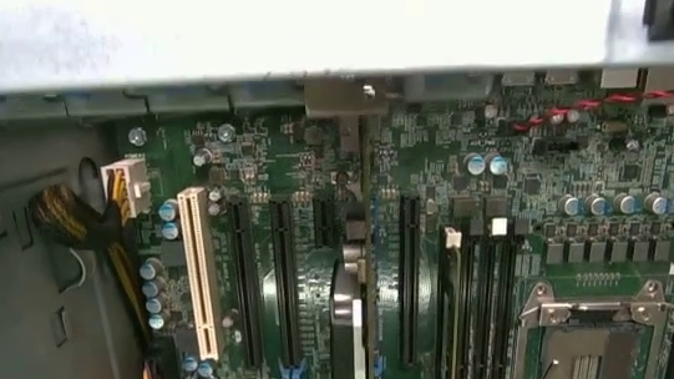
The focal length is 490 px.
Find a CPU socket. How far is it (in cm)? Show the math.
Pixel: (587, 353)
Edge pixels: (515, 364), (657, 362)
Size in the image = √((657 − 515)² + (364 − 362)²) = 142 px
Actual size ≈ 7.6 cm
Distance from the camera = focal length × actual size / size in the image = 490 × 7.6 / 142 = 26.2 cm
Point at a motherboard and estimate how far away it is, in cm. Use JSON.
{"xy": [485, 254], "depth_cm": 24.2}
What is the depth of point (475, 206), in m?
0.232
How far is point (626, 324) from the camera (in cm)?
25.2
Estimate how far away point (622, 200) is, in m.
0.226
